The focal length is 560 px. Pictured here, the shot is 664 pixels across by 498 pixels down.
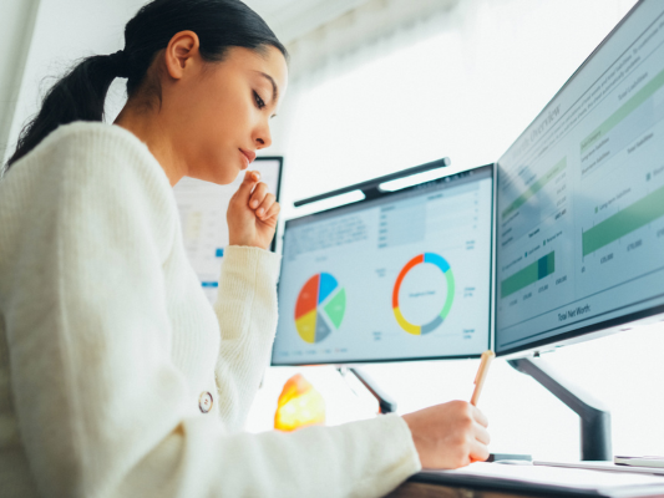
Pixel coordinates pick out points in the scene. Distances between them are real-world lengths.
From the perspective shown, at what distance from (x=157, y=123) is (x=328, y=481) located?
0.64 meters

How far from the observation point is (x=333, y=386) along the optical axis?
188 cm

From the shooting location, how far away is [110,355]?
1.52 ft

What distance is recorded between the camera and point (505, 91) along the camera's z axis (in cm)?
156

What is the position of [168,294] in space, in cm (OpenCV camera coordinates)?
(-19, 5, 65)

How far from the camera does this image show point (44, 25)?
2.22 meters

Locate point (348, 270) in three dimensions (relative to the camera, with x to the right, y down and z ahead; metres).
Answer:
(0.04, 0.05, 1.39)

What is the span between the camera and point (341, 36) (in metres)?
2.25

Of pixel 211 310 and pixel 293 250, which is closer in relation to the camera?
pixel 211 310

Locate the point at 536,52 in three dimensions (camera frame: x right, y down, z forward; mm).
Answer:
(556, -534, 1517)

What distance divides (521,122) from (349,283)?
2.11 ft

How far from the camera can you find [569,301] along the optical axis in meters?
0.80

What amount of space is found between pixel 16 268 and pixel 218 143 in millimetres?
443

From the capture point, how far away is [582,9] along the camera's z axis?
143cm

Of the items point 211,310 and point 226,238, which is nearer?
point 211,310

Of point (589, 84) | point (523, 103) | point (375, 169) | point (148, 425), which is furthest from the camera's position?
point (375, 169)

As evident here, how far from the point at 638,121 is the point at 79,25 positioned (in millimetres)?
2319

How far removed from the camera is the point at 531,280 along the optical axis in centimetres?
93

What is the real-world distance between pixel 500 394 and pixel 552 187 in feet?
2.21

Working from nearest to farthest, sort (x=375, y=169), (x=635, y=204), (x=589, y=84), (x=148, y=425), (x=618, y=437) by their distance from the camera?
(x=148, y=425) → (x=635, y=204) → (x=589, y=84) → (x=618, y=437) → (x=375, y=169)

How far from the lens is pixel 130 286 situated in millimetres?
505

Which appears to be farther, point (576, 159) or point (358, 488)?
point (576, 159)

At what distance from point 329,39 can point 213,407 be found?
1847 millimetres
